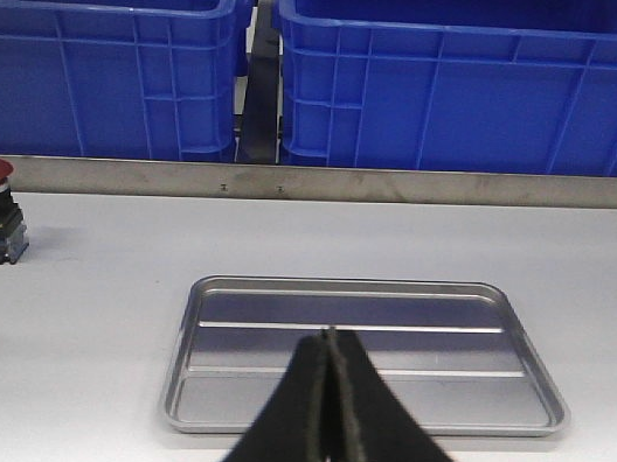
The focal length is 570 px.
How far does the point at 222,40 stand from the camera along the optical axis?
512 mm

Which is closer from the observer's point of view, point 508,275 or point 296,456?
point 296,456

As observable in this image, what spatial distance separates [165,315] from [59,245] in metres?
0.137

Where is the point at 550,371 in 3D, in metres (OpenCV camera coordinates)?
(0.162, 0.094, 0.387)

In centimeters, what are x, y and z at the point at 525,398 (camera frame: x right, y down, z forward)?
(13.5, 10.5, 36.2)

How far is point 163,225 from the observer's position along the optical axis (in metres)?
0.527

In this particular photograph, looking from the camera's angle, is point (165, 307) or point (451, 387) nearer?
point (451, 387)

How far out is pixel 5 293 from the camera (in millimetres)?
431

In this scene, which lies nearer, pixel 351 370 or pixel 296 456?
pixel 296 456

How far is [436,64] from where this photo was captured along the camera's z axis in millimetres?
516

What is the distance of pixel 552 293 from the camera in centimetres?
46.5

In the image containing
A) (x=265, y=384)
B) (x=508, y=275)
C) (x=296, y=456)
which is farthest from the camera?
(x=508, y=275)

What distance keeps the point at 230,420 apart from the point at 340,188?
0.305 metres

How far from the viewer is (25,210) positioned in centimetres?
54.0

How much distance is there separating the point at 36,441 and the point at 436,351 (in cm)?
24.8

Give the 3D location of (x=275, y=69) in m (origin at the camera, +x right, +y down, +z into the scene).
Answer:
(-0.044, -0.216, 0.765)

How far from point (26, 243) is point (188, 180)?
0.160 m

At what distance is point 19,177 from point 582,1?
2.395 feet

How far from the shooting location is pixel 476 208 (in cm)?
58.7

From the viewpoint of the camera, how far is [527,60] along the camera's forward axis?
1.689ft

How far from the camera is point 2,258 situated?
460 mm

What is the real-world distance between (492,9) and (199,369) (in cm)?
66.3

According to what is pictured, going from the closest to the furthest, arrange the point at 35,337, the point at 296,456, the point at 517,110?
the point at 296,456 < the point at 35,337 < the point at 517,110
